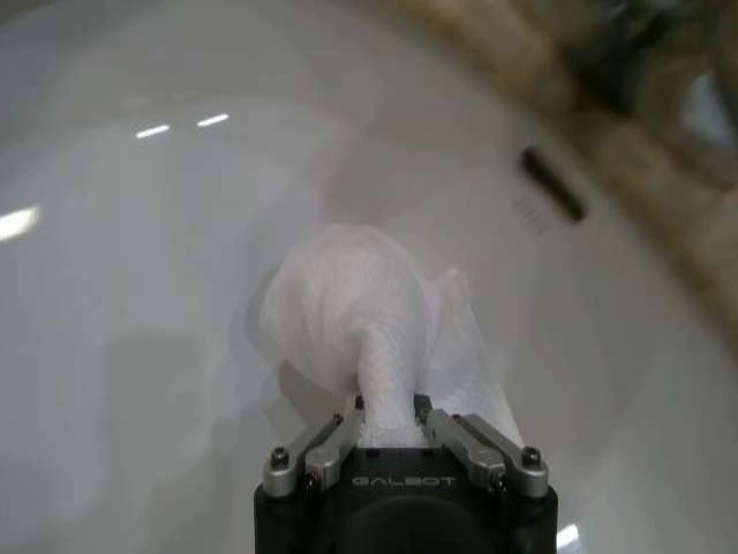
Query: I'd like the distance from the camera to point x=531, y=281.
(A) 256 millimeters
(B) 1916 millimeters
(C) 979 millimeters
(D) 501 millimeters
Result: A
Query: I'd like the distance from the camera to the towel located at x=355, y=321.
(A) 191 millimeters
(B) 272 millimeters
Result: A
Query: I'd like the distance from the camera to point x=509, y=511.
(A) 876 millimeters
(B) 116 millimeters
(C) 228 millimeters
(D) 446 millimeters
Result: B
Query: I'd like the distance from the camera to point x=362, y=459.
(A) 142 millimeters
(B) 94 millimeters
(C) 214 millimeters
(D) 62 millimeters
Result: A
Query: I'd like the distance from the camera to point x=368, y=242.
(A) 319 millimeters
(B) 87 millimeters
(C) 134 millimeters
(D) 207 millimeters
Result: D
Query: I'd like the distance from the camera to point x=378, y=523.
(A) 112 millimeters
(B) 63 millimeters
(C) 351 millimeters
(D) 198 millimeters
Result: A
